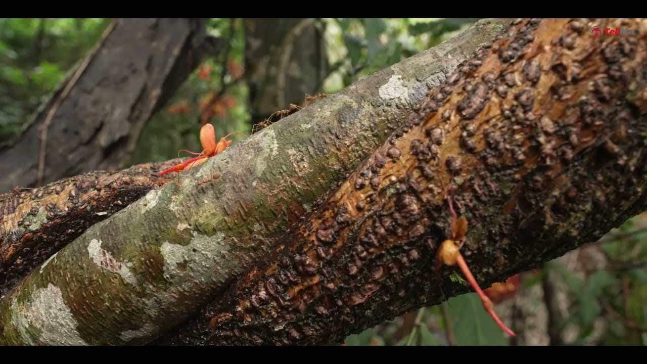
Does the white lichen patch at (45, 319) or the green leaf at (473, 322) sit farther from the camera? the green leaf
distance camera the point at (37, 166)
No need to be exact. Depth: 42 centimeters.
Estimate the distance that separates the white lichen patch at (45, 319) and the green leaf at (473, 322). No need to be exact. Best guess: 26 centimeters.
